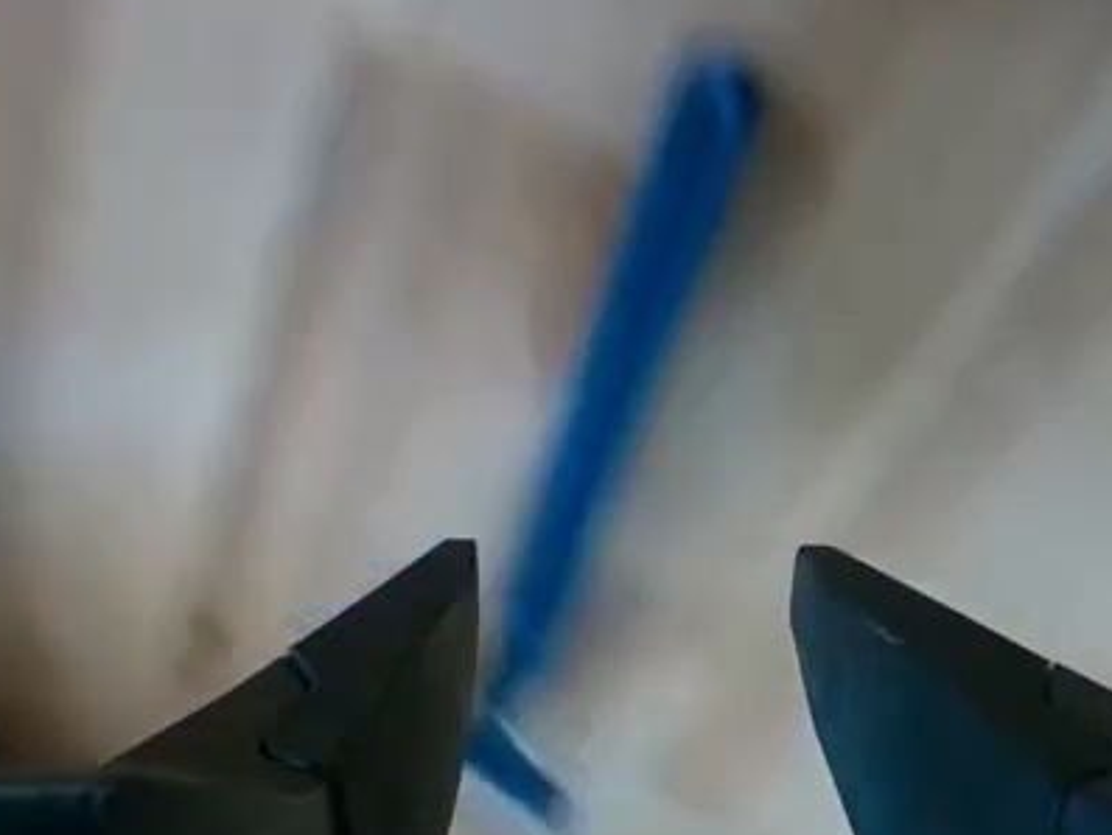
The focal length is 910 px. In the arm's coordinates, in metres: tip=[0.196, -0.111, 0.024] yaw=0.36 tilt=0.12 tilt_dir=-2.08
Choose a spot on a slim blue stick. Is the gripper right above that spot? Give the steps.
Slim blue stick: at (614, 435)
Spot straight below the gripper: (638, 468)
Error right in the image ≈ -0.004 m
Error up in the image ≈ 0.006 m
Image right, in the arm's axes = (cos(yaw), sin(yaw)) = (cos(0.36), sin(0.36)) = (0.936, 0.352)
Image up, in the arm's axes = (-sin(yaw), cos(yaw)) = (-0.352, 0.936)
Move = error right · image right + error up · image up = -0.004 · (0.936, 0.352) + 0.006 · (-0.352, 0.936) = (-0.006, 0.004) m
Goal = tip + move = (0.196, -0.111) + (-0.006, 0.004) = (0.190, -0.107) m
Length of the move = √((-0.006)² + 0.004²) = 0.007 m
Lined up (within 0.02 m)? 0.007 < 0.02, so yes
